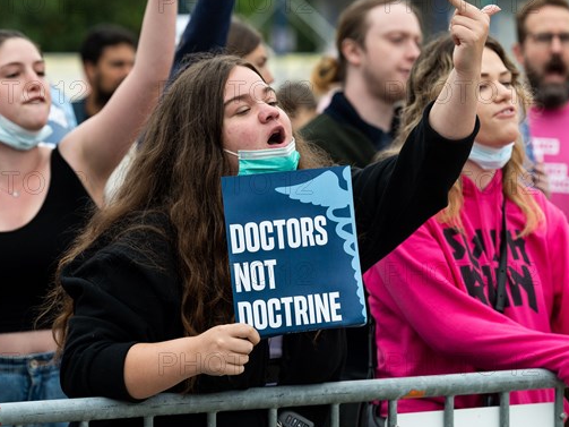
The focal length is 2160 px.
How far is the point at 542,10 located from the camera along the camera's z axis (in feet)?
39.2

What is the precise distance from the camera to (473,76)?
558cm

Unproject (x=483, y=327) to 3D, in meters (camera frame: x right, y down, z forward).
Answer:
(0.60, 0.35, 6.57)

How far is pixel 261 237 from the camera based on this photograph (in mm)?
5496

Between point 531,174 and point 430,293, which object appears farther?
point 531,174

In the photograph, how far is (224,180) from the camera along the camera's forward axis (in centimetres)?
552

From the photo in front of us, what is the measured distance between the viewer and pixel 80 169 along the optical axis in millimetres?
7757

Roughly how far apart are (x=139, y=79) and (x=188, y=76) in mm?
1290

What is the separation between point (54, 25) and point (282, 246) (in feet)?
159

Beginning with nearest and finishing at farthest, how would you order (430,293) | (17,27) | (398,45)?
(430,293)
(398,45)
(17,27)

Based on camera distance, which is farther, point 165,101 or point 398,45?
point 398,45

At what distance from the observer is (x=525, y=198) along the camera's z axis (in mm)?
7311

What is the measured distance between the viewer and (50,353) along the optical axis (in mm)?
7428

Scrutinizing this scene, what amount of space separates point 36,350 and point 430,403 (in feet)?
5.00

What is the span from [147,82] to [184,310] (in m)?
2.02

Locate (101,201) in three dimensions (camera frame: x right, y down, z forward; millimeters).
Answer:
(-657, -45, 7749)

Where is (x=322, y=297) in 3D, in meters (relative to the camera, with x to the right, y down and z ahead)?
(0.10, 0.21, 5.50)

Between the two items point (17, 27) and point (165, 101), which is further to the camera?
point (17, 27)

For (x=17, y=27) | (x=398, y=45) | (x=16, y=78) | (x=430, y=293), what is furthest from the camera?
(x=17, y=27)

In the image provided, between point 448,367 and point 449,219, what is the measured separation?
0.48 m

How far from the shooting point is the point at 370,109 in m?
10.1

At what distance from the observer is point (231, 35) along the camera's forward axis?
33.5 ft

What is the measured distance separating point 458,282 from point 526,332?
363 mm
